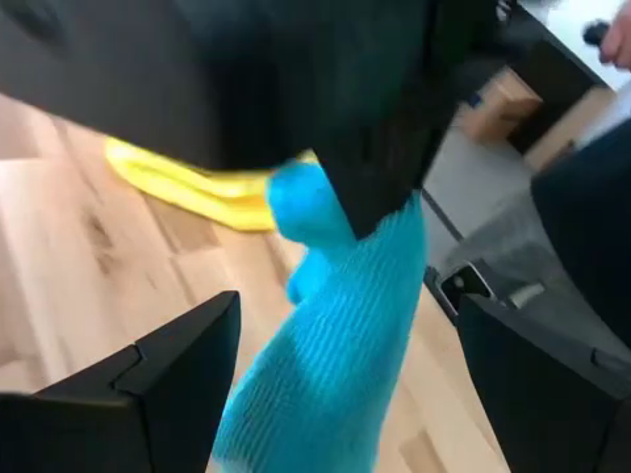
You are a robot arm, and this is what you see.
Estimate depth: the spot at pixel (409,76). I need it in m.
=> About 0.080 m.
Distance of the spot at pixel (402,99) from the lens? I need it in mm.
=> About 83 mm.
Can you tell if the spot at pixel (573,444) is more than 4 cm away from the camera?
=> Yes.
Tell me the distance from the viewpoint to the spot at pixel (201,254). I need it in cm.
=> About 32.3 cm.
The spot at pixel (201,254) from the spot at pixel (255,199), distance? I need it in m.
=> About 0.066 m.
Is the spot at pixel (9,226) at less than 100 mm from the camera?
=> No.
